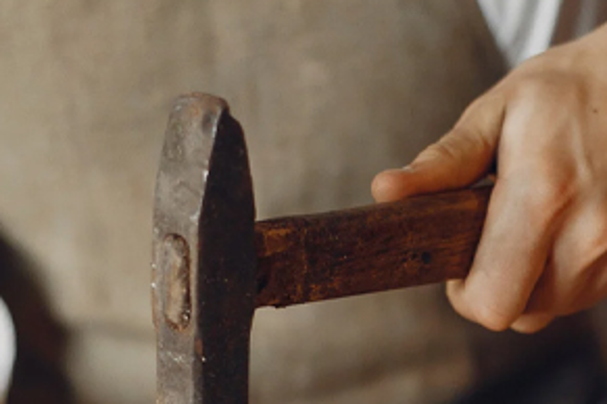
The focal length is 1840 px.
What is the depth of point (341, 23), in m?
0.934
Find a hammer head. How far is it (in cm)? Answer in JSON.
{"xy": [201, 269], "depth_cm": 66.8}
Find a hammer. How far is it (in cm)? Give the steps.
Pixel: (263, 265)
Endpoints: (155, 319), (489, 186)
Size in the image = sqrt((489 - 155)^2 + (319 - 186)^2) = 360 px
True size ≈ 13.5 cm
Distance from the camera = focal length * true size / size in the image = 1840 * 13.5 / 360 = 69.0 cm
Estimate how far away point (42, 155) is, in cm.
92.7
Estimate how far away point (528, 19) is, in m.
0.982
